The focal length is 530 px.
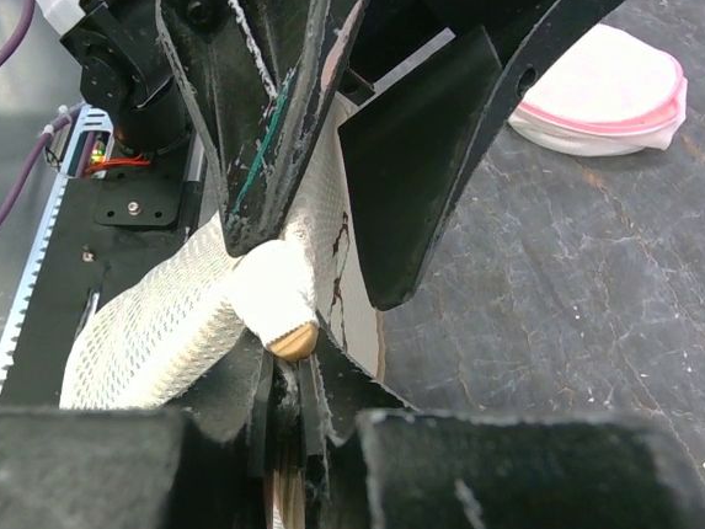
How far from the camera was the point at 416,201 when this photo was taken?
158 millimetres

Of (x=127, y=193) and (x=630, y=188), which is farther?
(x=630, y=188)

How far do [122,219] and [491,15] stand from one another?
1.129 ft

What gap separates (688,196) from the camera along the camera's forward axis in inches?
18.52

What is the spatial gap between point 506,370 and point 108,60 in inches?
13.77

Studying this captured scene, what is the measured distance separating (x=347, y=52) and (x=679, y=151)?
18.73 inches

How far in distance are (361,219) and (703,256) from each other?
385 mm

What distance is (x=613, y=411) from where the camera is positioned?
37.6 centimetres

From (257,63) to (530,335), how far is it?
1.073 feet

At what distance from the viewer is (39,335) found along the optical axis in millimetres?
368

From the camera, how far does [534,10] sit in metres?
0.154

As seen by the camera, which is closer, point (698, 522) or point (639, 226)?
point (698, 522)

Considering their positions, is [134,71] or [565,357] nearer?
[134,71]

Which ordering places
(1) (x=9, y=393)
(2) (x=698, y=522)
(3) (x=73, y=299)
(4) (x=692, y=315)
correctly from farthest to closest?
(4) (x=692, y=315) > (3) (x=73, y=299) > (1) (x=9, y=393) > (2) (x=698, y=522)

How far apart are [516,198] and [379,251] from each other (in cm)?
32.9

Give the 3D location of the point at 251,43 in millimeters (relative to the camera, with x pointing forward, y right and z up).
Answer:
(129, -25, 55)

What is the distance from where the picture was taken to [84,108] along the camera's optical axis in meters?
0.485

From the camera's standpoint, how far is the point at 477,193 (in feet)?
1.510

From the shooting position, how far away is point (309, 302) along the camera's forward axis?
0.110 metres

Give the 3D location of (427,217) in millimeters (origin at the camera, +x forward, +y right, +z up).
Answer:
(156, 21, 14)

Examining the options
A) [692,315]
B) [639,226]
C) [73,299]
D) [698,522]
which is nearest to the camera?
[698,522]

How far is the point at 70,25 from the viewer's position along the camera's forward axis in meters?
0.332

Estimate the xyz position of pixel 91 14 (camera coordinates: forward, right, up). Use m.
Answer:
(0.322, -0.168, 0.162)
